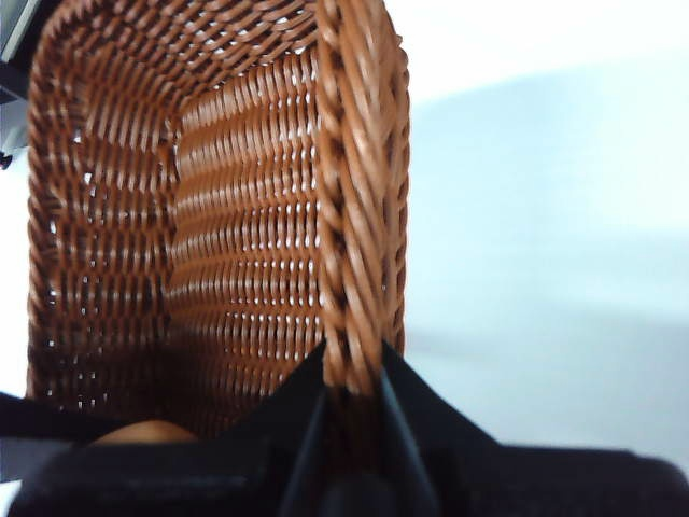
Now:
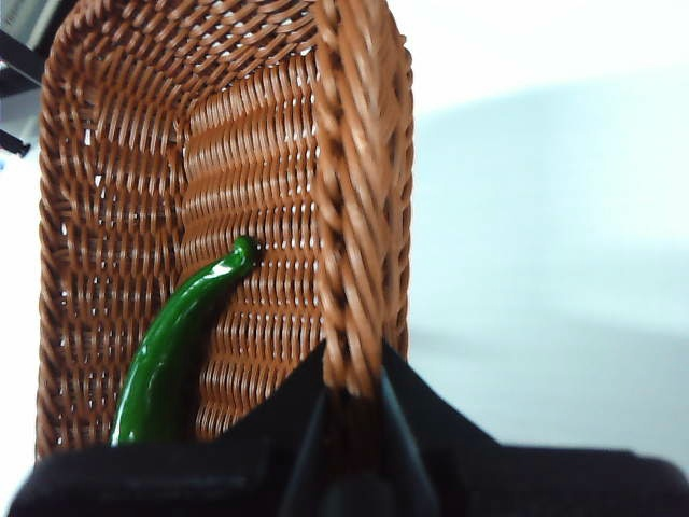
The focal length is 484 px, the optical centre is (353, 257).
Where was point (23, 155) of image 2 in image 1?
[5, 166]
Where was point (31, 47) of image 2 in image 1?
[7, 60]
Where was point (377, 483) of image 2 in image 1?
on the gripper
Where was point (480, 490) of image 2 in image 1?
on the gripper
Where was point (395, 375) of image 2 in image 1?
on the gripper
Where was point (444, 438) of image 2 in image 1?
on the gripper
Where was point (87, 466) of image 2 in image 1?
on the gripper
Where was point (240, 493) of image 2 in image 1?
on the gripper
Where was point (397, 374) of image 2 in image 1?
on the gripper
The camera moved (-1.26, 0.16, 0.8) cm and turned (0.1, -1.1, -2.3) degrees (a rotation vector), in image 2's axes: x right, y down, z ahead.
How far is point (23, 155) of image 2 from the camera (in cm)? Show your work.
Same point in image 1: (5, 166)
Lens distortion: small
Corrected for the turn = (5, 166) rotated by (-0.1, 1.1, 2.3) degrees = (23, 155)
Shift in x = 23 − 23 = 0 px, too small to triangulate
Depth by eye ≈ 79.5 cm
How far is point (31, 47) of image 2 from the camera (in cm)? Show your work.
Same point in image 1: (7, 60)
Lens distortion: small
Corrected for the turn = (7, 60) rotated by (-0.1, 1.1, 2.3) degrees = (29, 50)
Shift in y = 50 − 47 = 3 px, too small to triangulate
Depth by eye ≈ 48.0 cm
